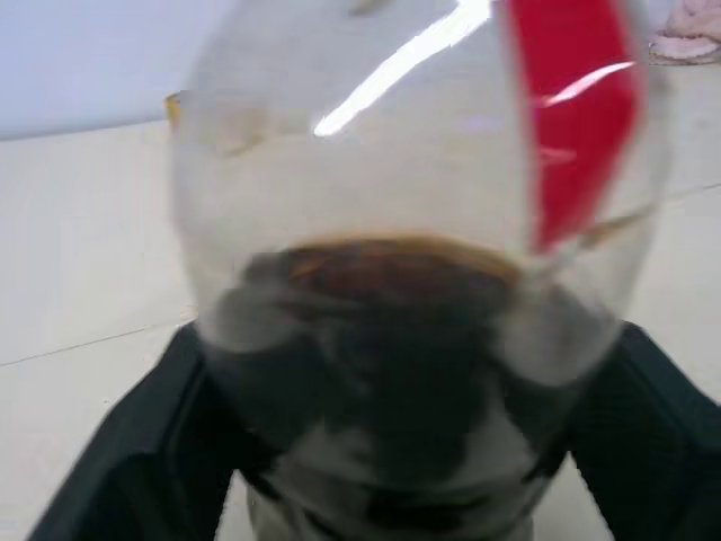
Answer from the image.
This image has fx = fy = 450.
Which one is closer up, the point at x=139, y=335 or the point at x=178, y=426?
The point at x=178, y=426.
what's the real distance the point at x=210, y=373 to the point at x=178, y=426
Roughly is fine. Say it as you would aloud.
One centimetre.
What's the depth to the point at x=180, y=380? Roughly is fine. Say it as you would aloud.
Six centimetres.
